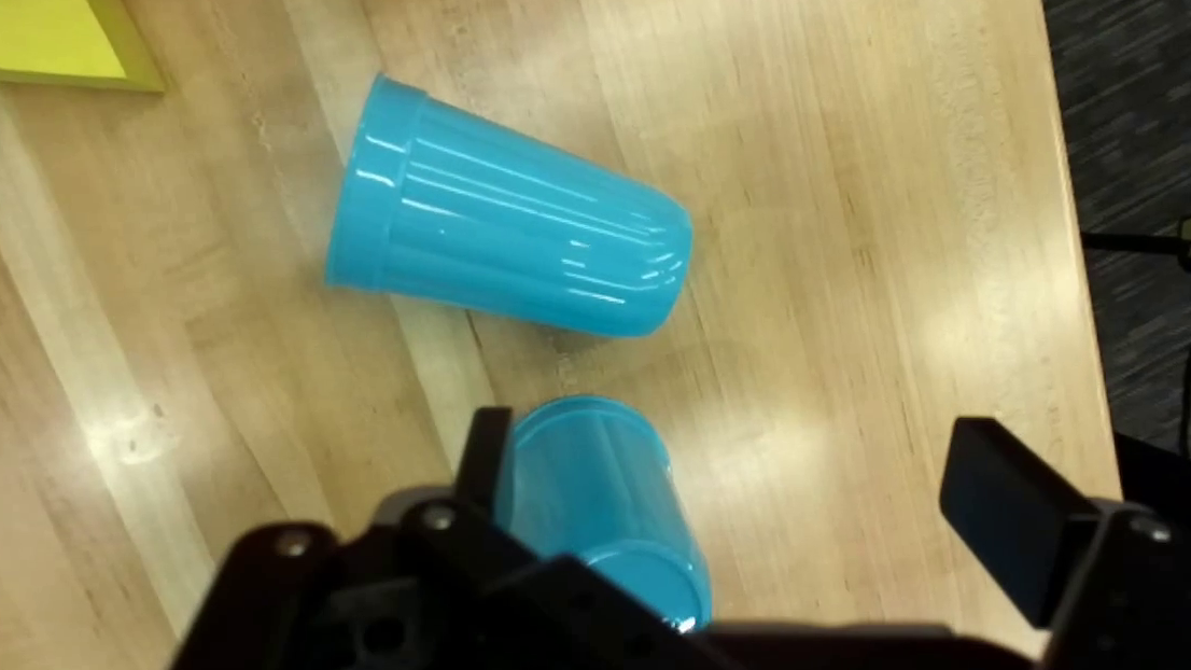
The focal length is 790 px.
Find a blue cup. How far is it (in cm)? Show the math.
Position in the image: (486, 224)
Opposite edges: (346, 176), (686, 265)
Size in the image = √((686 − 346)² + (265 − 176)²) = 351 px
Real size ≈ 11.8 cm
Depth = focal length × real size ÷ size in the image = 790 × 11.8 ÷ 351 = 26.6 cm
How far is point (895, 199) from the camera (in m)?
0.342
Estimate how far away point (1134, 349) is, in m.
1.486
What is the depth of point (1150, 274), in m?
1.462
